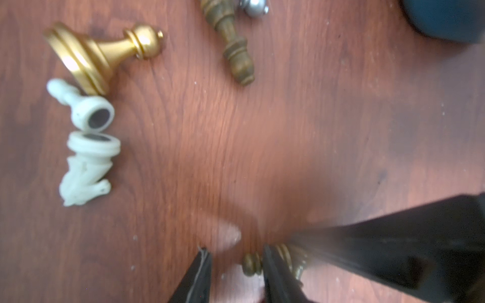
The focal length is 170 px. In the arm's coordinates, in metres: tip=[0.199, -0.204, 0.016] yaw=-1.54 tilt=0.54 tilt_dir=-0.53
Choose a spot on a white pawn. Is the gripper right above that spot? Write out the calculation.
White pawn: at (91, 109)
Where the gripper would land: (236, 242)
Offset right in the image: about -0.066 m
Offset up in the image: about 0.067 m
Image right, in the arm's axes = (cos(yaw), sin(yaw)) = (cos(-1.54), sin(-1.54)) = (0.031, -1.000)
Image up, in the arm's axes = (-sin(yaw), cos(yaw)) = (1.000, 0.031)
Move = offset right * image right + offset up * image up = -0.066 * (0.031, -1.000) + 0.067 * (1.000, 0.031) = (0.065, 0.068) m
Goal = tip + move = (0.199, -0.204) + (0.065, 0.068) = (0.264, -0.136) m
Distance to move = sqrt(0.065^2 + 0.068^2) = 0.094 m
Lined up (within 0.02 m)? 0.094 >= 0.02, so no
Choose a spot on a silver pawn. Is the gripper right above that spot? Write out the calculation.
Silver pawn: at (260, 10)
Where the gripper would land: (236, 242)
Offset right in the image: about 0.013 m
Offset up in the image: about 0.126 m
Image right, in the arm's axes = (cos(yaw), sin(yaw)) = (cos(-1.54), sin(-1.54)) = (0.031, -1.000)
Image up, in the arm's axes = (-sin(yaw), cos(yaw)) = (1.000, 0.031)
Move = offset right * image right + offset up * image up = 0.013 * (0.031, -1.000) + 0.126 * (1.000, 0.031) = (0.126, -0.009) m
Goal = tip + move = (0.199, -0.204) + (0.126, -0.009) = (0.325, -0.213) m
Distance to move = sqrt(0.126^2 + (-0.009)^2) = 0.126 m
Lined up (within 0.02 m)? 0.126 >= 0.02, so no
